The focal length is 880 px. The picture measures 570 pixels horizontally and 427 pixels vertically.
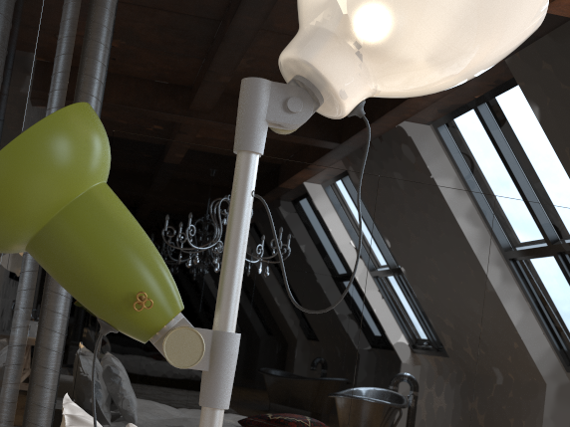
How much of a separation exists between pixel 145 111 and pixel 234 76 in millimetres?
502

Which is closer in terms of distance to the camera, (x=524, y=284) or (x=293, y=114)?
(x=293, y=114)

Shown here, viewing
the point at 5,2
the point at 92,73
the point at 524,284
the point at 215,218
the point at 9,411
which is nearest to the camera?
the point at 5,2

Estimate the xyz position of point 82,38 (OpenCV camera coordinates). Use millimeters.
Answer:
(-1026, -886, 4458)

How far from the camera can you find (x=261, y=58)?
15.3 feet

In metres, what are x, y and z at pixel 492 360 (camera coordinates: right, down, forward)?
(1.10, 0.79, 4.74)

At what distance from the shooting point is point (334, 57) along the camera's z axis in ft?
2.86

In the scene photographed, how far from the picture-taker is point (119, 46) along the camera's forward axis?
177 inches

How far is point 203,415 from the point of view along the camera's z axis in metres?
0.85

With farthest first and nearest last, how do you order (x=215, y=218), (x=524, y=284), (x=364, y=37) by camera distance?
(x=524, y=284) → (x=215, y=218) → (x=364, y=37)

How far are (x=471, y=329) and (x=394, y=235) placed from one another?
66 centimetres

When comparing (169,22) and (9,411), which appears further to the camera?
(169,22)

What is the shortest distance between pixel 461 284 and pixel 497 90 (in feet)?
3.56

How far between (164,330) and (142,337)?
2cm

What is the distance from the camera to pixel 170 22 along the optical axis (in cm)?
457

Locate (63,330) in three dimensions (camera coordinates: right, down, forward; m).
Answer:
(-1.04, 0.55, 4.07)

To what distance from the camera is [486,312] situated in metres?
4.77

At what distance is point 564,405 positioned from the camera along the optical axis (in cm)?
480

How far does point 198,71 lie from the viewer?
4.57 meters

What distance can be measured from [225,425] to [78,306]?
951mm

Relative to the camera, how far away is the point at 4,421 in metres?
2.87

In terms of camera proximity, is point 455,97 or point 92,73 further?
point 455,97

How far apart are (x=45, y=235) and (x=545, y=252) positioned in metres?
4.39
